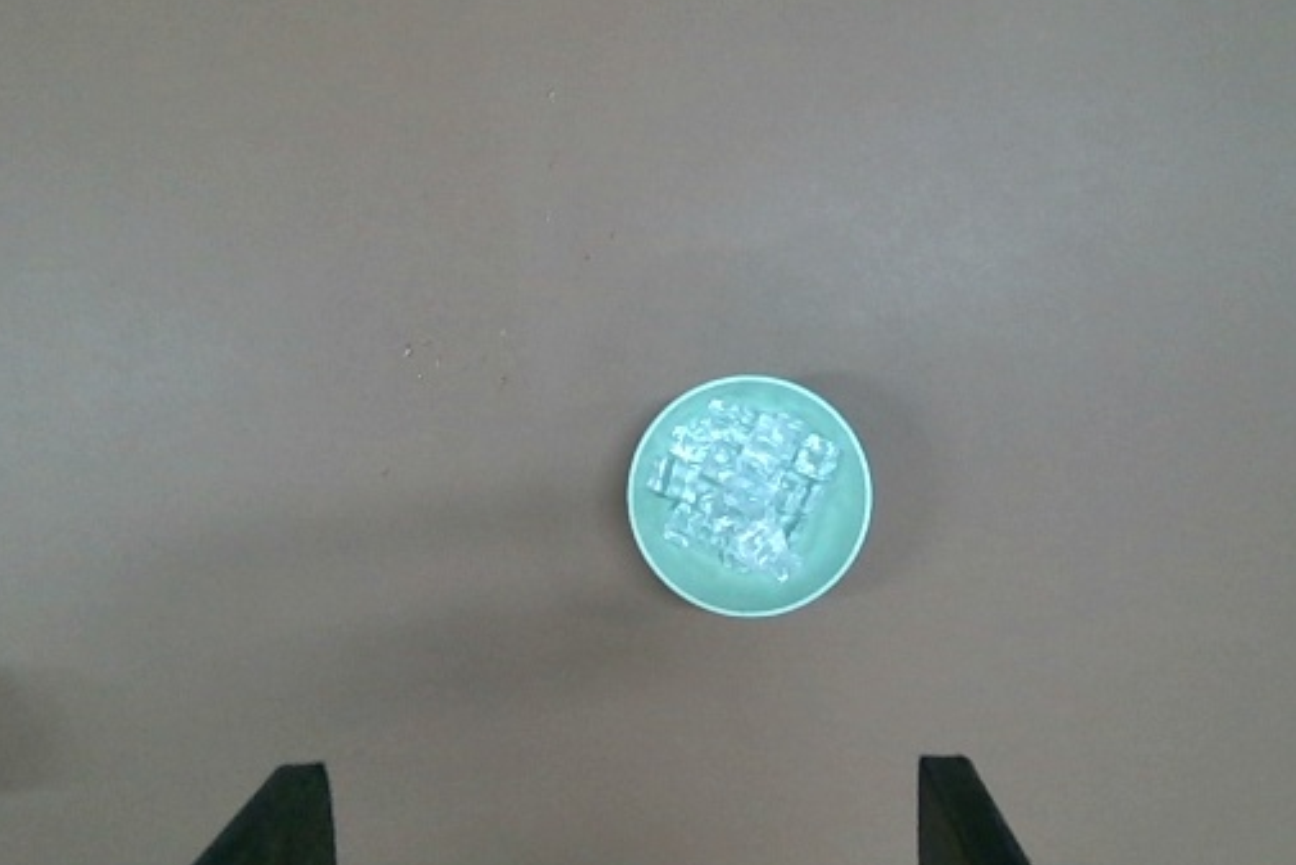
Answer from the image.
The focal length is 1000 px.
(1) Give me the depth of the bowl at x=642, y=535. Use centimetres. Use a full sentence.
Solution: Relative to the camera, the bowl at x=642, y=535 sits at a depth of 56.8 cm.
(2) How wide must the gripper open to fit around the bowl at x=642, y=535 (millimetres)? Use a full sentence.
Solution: Measured across, the bowl at x=642, y=535 comes to 140 mm.
